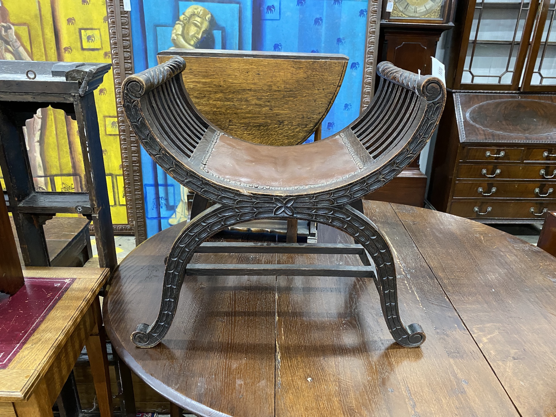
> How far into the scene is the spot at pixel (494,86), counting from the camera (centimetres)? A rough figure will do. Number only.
314
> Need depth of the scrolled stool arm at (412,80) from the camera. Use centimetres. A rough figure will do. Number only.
131
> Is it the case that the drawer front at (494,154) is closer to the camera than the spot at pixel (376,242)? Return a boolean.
False
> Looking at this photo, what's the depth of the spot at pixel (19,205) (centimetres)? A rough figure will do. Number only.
154
